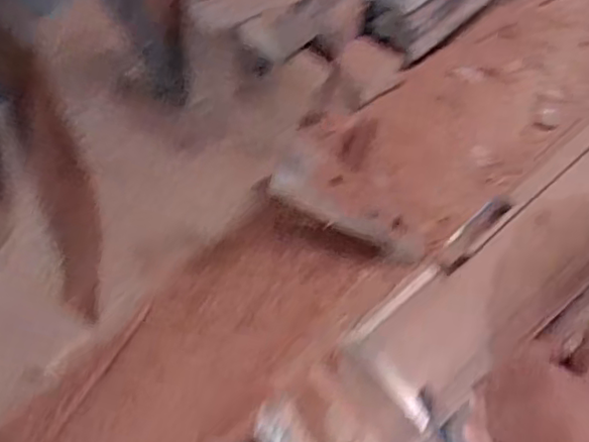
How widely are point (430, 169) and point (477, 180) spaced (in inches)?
4.82

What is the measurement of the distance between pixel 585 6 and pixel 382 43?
21.57 inches

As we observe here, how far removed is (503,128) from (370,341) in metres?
0.987

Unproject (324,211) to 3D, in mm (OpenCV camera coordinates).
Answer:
(54, -17, 1143)

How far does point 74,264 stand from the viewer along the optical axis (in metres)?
1.144

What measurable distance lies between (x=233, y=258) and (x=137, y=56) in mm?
371

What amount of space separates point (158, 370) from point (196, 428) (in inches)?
4.18

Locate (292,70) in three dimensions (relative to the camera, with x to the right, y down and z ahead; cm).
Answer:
(0.0, -26.2, 114.1)

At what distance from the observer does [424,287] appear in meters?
0.515

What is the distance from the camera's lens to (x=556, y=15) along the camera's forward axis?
145.4 cm

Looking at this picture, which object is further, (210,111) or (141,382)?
(210,111)

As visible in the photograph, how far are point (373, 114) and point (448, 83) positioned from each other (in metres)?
0.229

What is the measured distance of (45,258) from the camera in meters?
1.117

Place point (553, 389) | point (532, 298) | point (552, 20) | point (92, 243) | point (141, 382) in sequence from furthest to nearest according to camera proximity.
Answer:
point (552, 20) > point (92, 243) > point (141, 382) > point (532, 298) > point (553, 389)

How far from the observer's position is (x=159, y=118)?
1162 mm

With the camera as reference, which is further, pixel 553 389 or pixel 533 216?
pixel 533 216

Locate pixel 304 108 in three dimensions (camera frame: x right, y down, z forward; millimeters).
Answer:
(20, -204, 1188)

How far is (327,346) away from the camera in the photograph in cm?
110.1

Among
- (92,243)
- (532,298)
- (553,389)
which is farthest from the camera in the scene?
(92,243)

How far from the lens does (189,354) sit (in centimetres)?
104.7

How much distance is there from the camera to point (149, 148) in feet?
3.847

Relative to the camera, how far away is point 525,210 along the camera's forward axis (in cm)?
51.8

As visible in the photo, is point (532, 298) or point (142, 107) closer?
point (532, 298)
